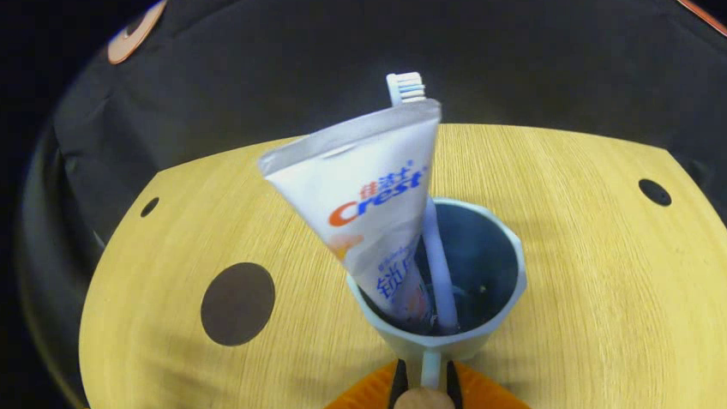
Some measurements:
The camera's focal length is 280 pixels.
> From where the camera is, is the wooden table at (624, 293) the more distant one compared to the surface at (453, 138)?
no
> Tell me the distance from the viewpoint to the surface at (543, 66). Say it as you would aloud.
two hundred fifty millimetres
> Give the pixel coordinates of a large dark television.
not in frame
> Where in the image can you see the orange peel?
not in frame
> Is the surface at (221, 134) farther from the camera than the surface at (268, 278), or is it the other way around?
the surface at (221, 134)
